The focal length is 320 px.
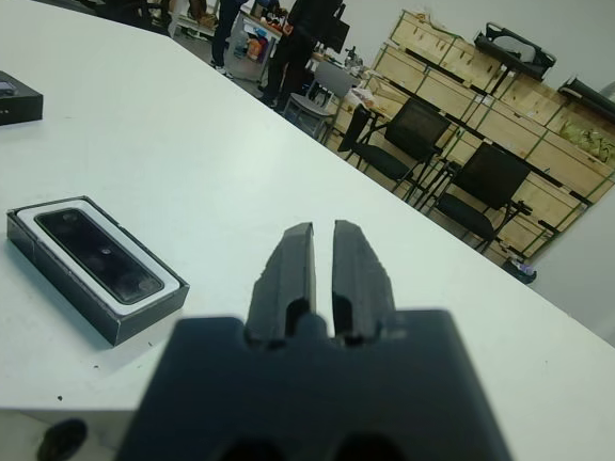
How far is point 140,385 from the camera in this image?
168mm

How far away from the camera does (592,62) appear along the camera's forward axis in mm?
2483

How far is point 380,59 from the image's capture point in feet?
10.839

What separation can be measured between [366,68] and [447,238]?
321.9 cm

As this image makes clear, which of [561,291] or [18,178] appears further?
[561,291]

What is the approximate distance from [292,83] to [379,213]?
2.856m

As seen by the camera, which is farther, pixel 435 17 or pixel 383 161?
pixel 435 17

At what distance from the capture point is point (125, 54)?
1.946ft

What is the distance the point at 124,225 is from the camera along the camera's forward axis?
25.7cm

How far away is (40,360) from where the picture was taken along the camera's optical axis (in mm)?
157

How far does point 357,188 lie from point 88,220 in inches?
17.58

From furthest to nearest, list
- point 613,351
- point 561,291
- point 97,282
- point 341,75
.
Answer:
point 341,75, point 561,291, point 613,351, point 97,282

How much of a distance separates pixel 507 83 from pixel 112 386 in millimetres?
3432

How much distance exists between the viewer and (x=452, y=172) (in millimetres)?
2648

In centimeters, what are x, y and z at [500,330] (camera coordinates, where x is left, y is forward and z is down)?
(-24.7, 39.0, 12.8)

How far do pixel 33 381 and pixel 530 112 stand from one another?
11.167 ft

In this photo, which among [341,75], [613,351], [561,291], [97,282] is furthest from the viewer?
[341,75]

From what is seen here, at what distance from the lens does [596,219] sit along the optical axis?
224.3 centimetres

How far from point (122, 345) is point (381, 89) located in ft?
11.401

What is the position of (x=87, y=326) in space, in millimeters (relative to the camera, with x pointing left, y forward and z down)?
(124, 181, 54)

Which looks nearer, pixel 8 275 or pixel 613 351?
pixel 8 275

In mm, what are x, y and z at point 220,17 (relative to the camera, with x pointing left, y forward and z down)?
(843, 3185, -2070)

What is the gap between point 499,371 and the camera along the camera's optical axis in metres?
0.318
